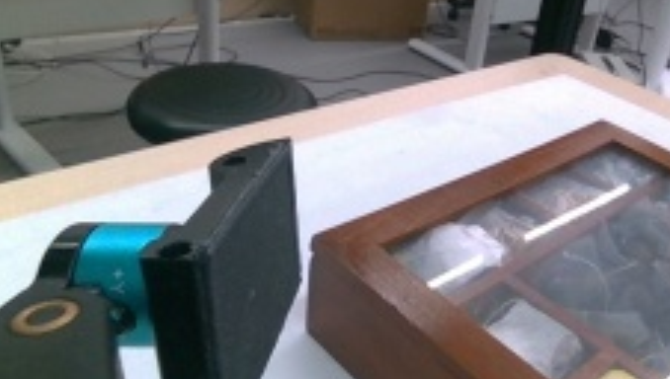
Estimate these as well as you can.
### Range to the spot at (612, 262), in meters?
0.321 meters

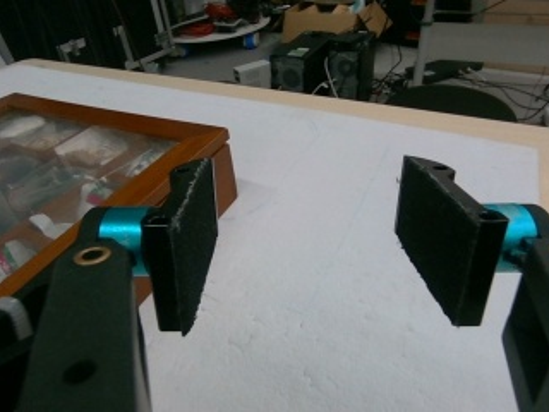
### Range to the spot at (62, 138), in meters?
0.305 meters

